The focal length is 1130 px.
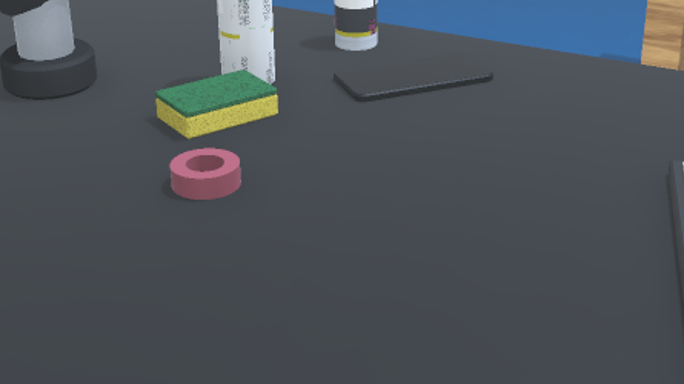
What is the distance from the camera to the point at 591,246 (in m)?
0.84

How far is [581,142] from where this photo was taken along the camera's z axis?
998 mm

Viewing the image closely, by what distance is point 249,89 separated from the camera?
104.7cm

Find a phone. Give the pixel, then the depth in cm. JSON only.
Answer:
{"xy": [412, 76], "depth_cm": 112.3}

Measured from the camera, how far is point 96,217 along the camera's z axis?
2.907 feet

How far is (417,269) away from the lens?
0.81 meters

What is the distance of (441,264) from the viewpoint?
0.81 meters

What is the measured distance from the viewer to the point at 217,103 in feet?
3.34
